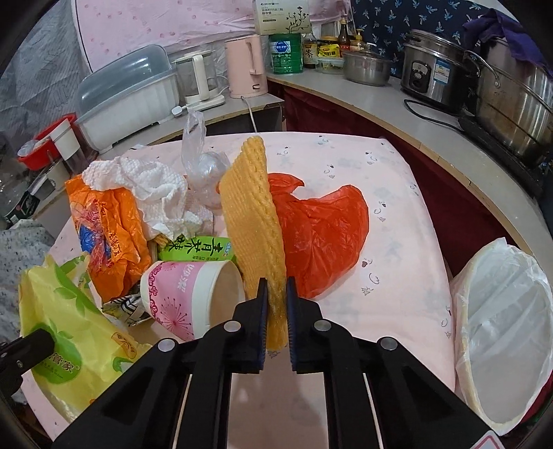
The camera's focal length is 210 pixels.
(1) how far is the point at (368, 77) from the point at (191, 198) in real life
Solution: 27.5 in
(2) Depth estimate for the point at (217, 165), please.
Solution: 8.4 in
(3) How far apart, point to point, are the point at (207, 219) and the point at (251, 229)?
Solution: 4.3 in
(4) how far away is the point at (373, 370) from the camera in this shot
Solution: 2.4 in
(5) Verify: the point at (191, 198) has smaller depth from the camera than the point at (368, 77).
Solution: Yep
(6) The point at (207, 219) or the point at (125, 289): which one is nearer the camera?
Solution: The point at (125, 289)
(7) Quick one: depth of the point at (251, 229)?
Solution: 5.1 in
